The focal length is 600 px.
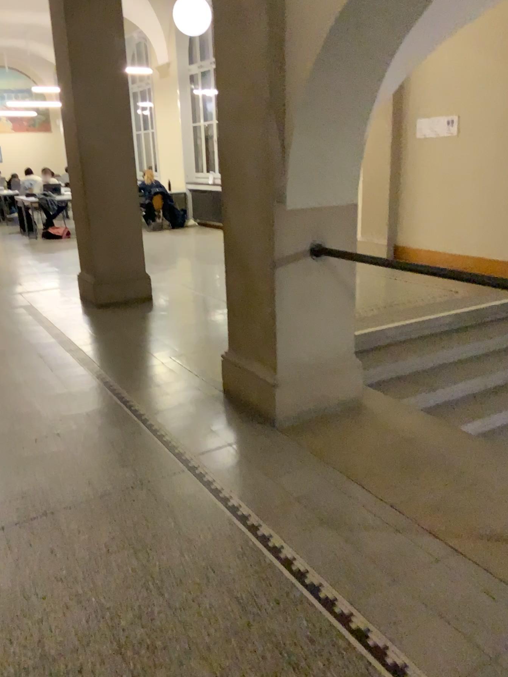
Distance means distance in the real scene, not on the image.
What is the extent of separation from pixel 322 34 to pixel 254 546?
2114 mm

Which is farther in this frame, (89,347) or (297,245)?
(89,347)

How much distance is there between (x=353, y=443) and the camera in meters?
3.05

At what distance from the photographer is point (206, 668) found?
1749mm

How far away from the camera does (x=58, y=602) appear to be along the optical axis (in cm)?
201

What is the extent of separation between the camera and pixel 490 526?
2.34m

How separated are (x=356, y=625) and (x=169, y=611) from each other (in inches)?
23.6

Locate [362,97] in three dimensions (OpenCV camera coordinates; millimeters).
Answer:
(516, -1146, 2860)

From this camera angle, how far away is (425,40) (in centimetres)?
286

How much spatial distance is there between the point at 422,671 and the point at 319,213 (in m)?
2.11

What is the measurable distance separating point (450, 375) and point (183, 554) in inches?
126

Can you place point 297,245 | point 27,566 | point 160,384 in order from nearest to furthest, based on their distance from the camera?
point 27,566, point 297,245, point 160,384

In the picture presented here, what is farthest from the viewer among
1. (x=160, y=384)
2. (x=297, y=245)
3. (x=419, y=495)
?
(x=160, y=384)

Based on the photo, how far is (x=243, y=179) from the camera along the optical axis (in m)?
3.12

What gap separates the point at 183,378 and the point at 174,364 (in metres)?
0.29

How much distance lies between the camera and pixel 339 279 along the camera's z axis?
329 centimetres

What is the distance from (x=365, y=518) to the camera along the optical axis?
7.93ft

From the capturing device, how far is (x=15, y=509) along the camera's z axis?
2587 millimetres

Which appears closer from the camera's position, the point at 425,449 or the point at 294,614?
the point at 294,614

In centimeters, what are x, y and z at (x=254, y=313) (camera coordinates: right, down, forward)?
(0, -14, 326)

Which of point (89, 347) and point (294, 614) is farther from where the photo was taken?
point (89, 347)

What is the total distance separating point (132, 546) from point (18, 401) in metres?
1.76

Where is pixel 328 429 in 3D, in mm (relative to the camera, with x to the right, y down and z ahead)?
(397, 487, 3217)
